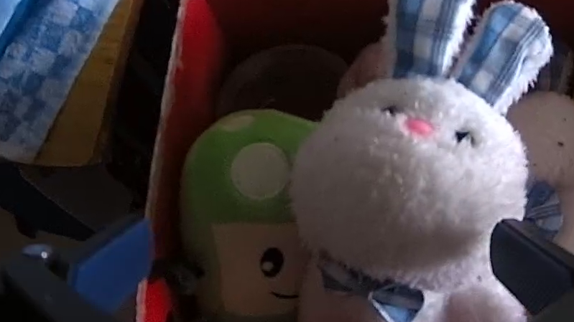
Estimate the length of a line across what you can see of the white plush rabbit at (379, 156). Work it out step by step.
True size ≈ 7.5 cm
Edge pixels: (299, 149), (526, 171)
Apparent size = sqrt((526 - 299)^2 + (171 - 149)^2) = 228 px
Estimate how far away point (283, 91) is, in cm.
29.9
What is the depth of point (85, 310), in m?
0.073
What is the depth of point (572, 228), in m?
0.205
